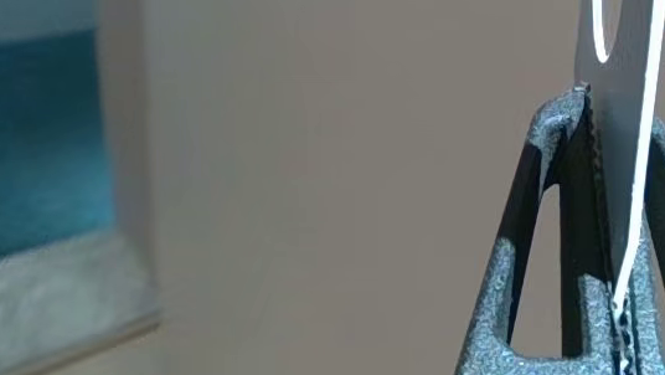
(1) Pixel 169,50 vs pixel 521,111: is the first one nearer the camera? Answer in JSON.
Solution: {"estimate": false}
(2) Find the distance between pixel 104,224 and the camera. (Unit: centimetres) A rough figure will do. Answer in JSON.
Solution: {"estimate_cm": 150}
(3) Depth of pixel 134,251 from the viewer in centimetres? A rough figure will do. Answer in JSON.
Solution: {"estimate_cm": 141}
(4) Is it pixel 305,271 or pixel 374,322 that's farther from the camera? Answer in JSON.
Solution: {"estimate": "pixel 305,271"}
